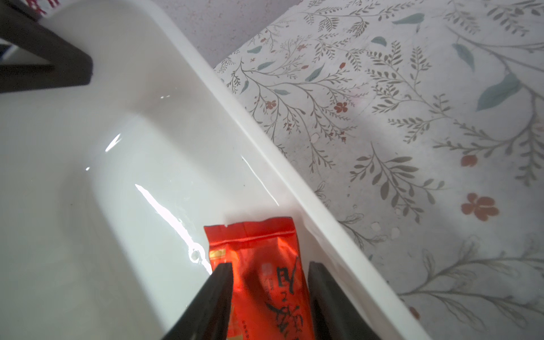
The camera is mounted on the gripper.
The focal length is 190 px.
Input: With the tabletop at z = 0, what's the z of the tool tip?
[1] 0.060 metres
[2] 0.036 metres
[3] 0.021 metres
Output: 1
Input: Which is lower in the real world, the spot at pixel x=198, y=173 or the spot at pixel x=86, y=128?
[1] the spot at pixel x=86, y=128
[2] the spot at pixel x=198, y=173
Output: 2
